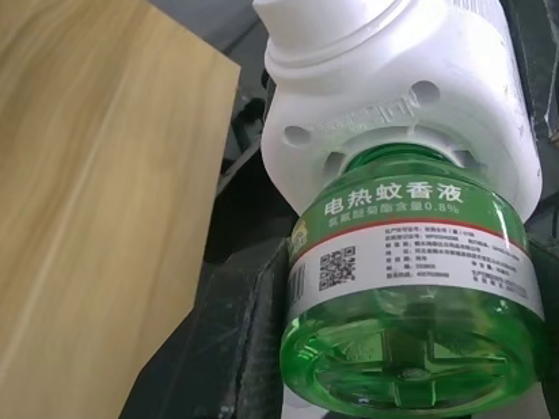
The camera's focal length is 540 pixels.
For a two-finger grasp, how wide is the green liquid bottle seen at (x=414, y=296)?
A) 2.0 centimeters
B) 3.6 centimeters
B) 3.6 centimeters
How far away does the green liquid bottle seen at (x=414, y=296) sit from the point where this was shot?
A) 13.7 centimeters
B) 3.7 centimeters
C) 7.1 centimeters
C) 7.1 centimeters
